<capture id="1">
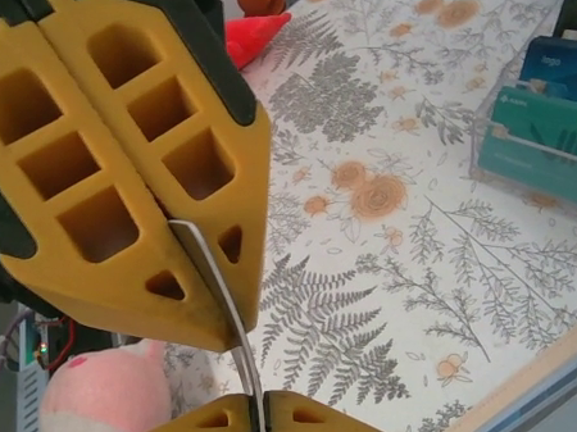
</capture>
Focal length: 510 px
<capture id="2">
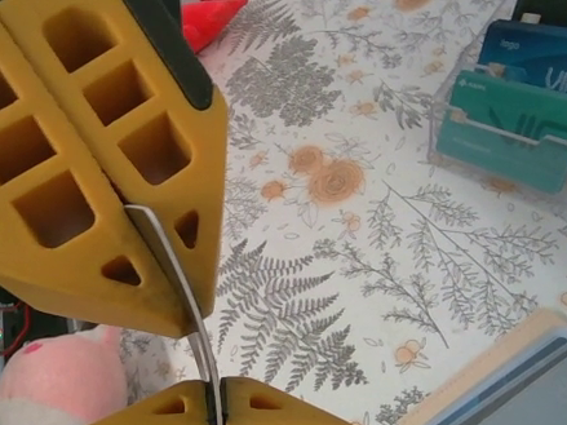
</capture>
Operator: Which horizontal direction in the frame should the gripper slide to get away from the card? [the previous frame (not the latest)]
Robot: left
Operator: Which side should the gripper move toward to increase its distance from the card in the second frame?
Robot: left
